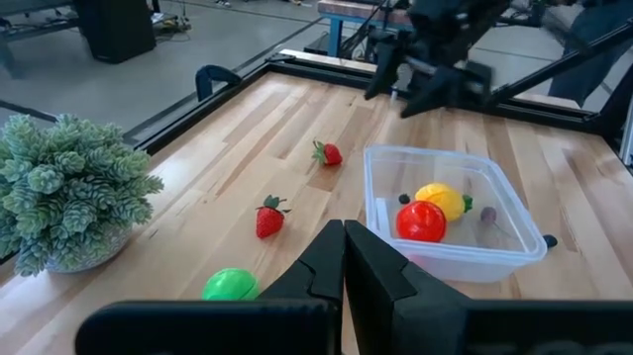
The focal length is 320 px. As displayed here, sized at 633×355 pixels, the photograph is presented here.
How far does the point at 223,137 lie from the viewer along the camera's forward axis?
0.534 m

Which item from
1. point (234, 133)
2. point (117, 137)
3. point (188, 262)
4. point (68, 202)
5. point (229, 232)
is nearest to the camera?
point (68, 202)

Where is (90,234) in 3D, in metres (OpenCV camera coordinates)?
(-0.189, 0.048, 0.267)

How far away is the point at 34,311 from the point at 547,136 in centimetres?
79.2

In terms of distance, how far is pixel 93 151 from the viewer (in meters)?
0.274

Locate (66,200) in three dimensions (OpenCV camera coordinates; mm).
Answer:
(-197, 18, 253)

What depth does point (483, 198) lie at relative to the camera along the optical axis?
0.401 metres

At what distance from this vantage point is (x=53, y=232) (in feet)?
0.823

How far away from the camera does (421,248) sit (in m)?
0.291

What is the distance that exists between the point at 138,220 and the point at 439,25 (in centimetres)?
38.9

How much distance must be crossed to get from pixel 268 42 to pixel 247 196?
12.821ft

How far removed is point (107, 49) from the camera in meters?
3.073

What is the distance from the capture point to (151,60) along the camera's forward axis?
10.578ft

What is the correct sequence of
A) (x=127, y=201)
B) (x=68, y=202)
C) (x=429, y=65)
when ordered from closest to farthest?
(x=68, y=202), (x=127, y=201), (x=429, y=65)

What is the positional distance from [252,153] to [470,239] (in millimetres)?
330

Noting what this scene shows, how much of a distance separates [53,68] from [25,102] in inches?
27.53

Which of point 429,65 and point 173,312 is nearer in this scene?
point 173,312

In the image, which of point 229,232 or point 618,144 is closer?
point 229,232

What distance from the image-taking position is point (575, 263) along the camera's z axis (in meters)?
0.364

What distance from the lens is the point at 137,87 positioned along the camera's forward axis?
2.723 metres

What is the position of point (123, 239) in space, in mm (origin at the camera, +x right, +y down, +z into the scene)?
(-187, 60, 309)

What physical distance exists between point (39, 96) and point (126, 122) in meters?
0.886

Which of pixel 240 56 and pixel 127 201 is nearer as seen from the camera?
pixel 127 201
